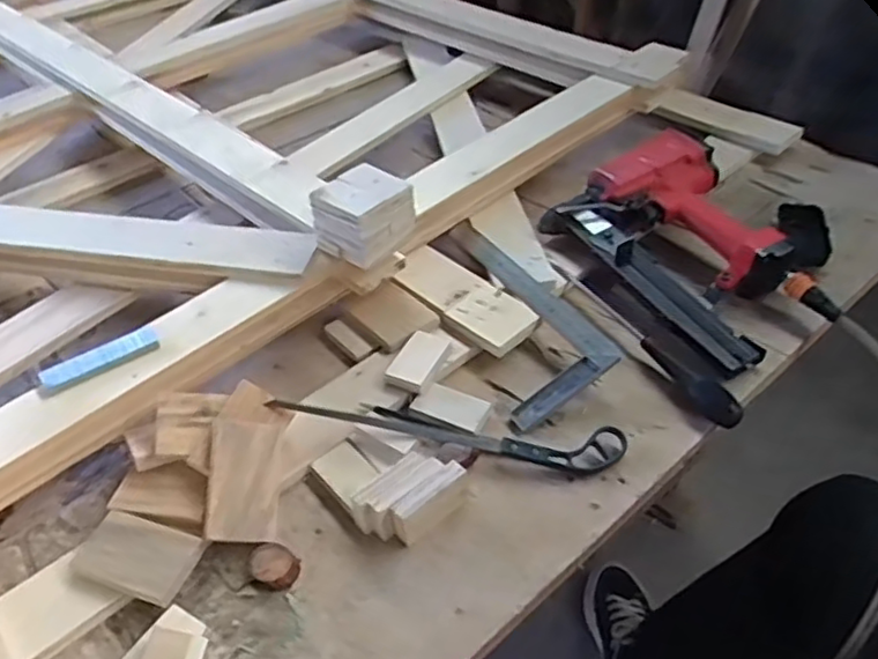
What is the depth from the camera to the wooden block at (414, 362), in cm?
76.2
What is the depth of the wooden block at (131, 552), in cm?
61.3
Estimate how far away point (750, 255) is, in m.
0.80
